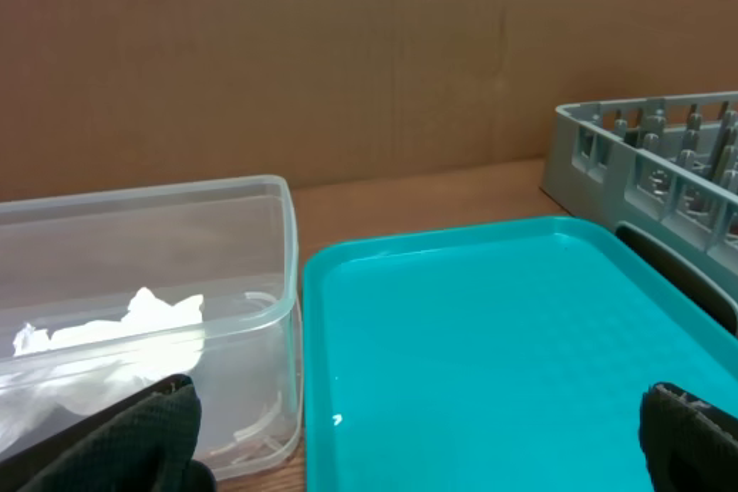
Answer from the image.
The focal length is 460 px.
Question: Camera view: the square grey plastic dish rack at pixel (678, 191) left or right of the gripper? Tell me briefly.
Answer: From what I can see, right.

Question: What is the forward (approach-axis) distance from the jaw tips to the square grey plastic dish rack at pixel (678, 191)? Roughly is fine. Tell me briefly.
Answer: It's 30 centimeters.

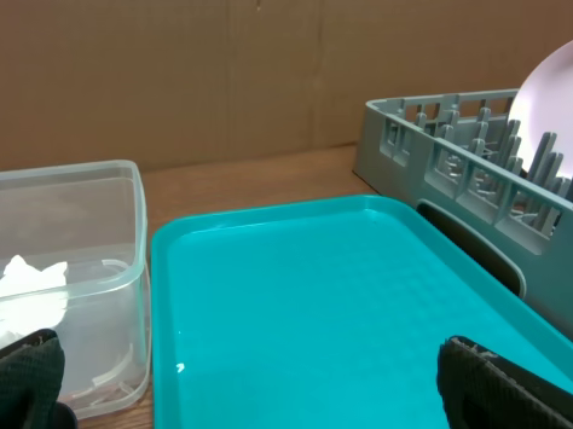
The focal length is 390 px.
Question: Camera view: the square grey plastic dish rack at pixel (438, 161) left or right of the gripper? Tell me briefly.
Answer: From what I can see, right.

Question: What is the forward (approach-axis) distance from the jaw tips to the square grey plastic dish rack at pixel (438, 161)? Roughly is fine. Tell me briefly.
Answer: It's 34 centimeters.

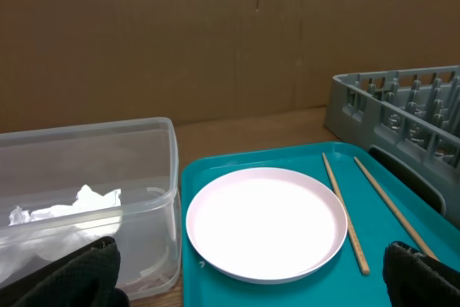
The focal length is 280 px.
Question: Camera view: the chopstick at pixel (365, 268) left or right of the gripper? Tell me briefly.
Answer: From what I can see, right.

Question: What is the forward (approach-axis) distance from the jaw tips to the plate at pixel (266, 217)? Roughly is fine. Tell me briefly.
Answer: It's 20 centimeters.

